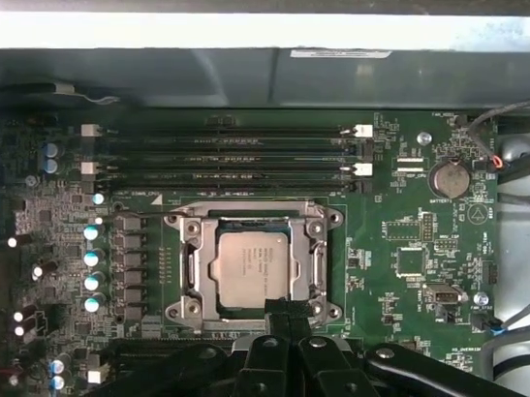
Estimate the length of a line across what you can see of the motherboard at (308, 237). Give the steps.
True span ≈ 28.8 cm
Edge pixels: (17, 254), (495, 227)
Apparent span = √((495 − 17)² + (254 − 227)²) = 479 px
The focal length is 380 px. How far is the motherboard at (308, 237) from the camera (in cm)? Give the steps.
Depth = focal length × true span ÷ apparent span = 380 × 28.8 ÷ 479 = 22.8 cm
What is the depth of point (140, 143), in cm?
22.5
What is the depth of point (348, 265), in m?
0.228
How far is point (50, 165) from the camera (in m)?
0.218
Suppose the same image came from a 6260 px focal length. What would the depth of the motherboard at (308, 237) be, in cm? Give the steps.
Depth = focal length × true span ÷ apparent span = 6260 × 28.8 ÷ 479 = 376.4 cm
